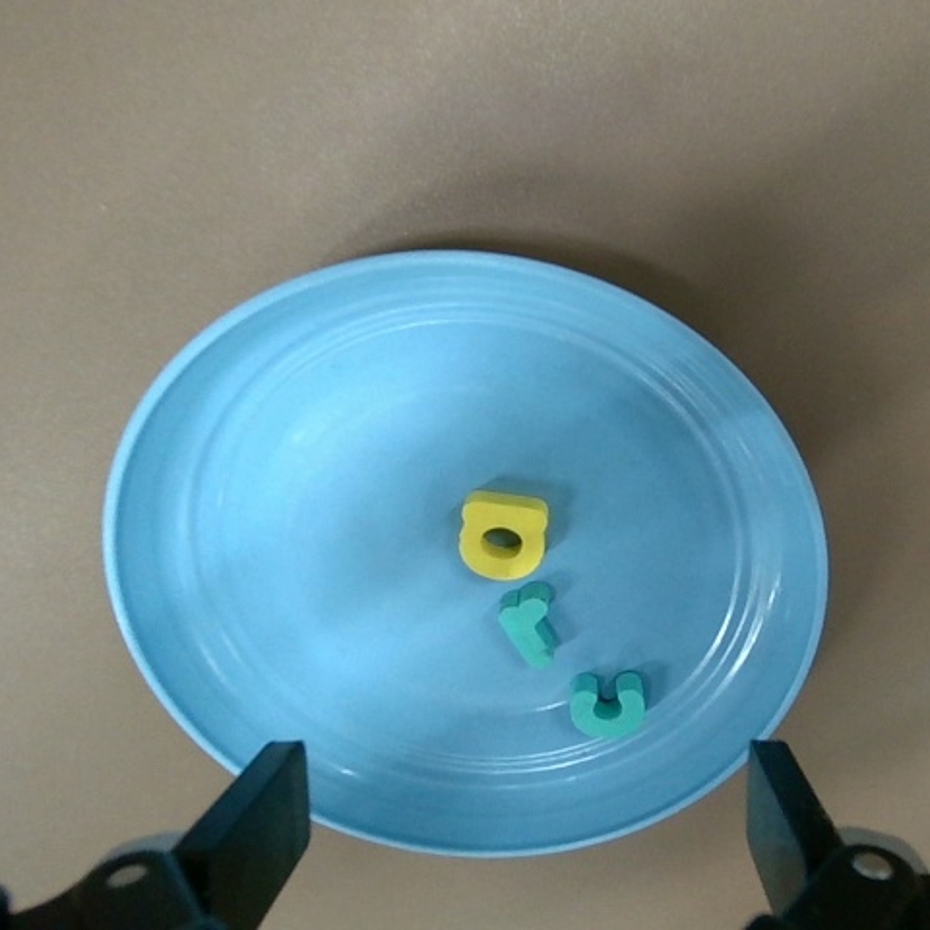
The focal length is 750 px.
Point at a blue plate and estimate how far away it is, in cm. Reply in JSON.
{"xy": [283, 526], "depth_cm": 21.9}
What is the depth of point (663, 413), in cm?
20.2
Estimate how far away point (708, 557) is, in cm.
22.3
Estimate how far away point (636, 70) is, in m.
0.18
